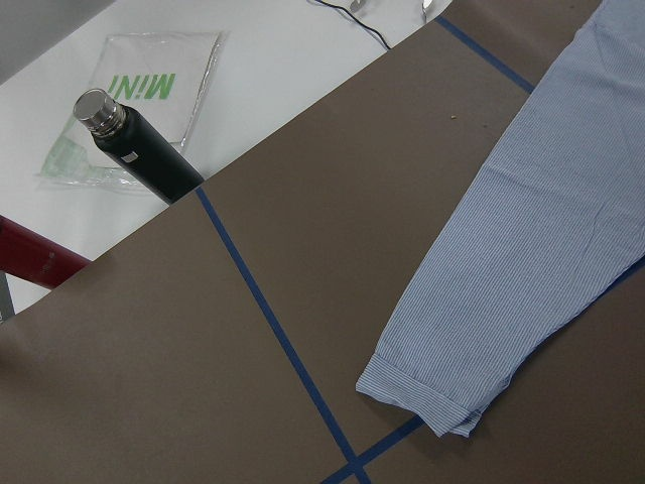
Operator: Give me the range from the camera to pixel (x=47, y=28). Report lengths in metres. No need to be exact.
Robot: The depth is 1.01 metres.
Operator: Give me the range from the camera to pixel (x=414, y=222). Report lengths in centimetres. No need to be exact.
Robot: 52 centimetres.
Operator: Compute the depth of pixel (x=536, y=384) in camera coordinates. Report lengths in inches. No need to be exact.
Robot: Maybe 17 inches.
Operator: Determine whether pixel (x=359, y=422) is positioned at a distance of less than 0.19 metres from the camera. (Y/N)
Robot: N
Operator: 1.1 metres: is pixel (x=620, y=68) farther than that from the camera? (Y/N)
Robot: N
